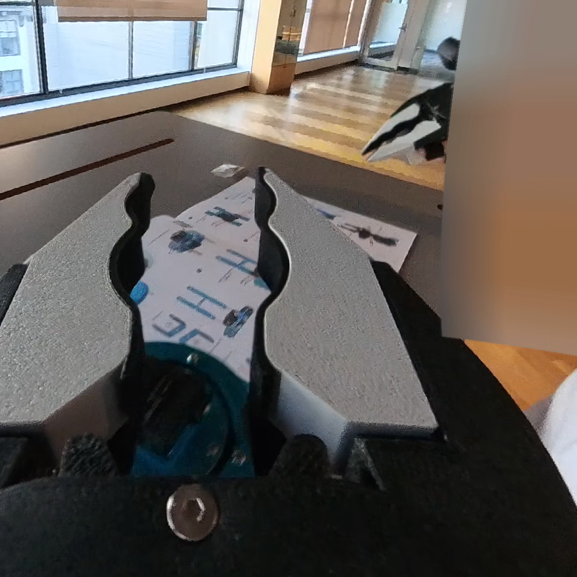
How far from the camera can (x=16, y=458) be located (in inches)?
2.27

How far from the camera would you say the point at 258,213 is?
12.4 centimetres

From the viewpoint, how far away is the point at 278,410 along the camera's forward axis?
0.077 meters

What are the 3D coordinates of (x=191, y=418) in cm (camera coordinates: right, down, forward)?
(-5.5, 6.7, 23.8)

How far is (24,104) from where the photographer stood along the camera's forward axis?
3.331 meters

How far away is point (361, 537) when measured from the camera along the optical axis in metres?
0.056

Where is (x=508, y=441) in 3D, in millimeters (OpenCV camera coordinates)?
(29, 20, 73)

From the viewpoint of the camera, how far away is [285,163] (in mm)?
816

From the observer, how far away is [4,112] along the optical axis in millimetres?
3018

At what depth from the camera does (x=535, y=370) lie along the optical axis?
22.59 inches

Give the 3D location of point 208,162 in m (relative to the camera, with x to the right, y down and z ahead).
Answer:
(-0.154, -0.240, 0.758)

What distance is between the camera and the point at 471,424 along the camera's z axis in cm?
7.4
